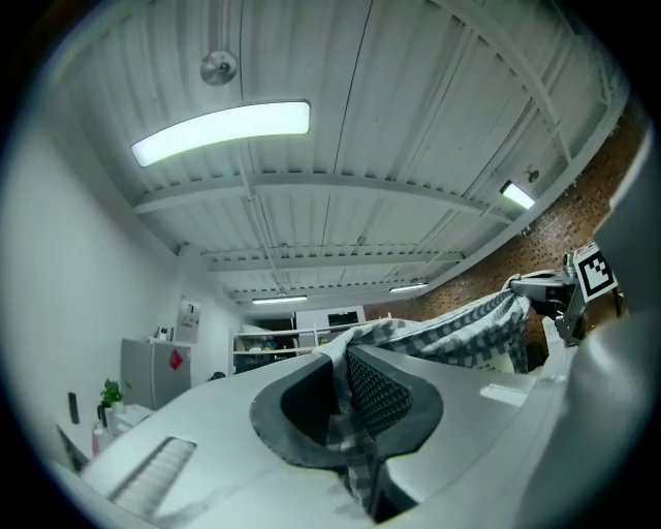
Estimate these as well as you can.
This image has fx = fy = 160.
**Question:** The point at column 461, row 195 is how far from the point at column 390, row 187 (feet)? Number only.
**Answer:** 3.8

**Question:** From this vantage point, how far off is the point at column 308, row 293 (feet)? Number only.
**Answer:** 12.3

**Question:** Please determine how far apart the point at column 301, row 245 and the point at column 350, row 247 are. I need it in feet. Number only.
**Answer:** 2.5

